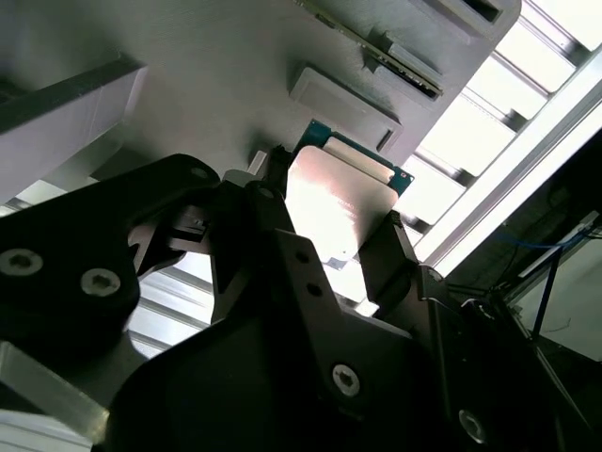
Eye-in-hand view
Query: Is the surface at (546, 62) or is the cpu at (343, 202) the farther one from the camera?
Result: the surface at (546, 62)
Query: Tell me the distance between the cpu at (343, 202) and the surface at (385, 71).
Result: 62 mm
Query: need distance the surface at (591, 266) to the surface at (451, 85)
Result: 1222 mm
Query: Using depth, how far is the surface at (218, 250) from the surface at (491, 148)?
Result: 171 mm
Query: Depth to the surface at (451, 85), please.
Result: 184 mm
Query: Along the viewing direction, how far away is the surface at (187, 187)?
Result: 101 mm
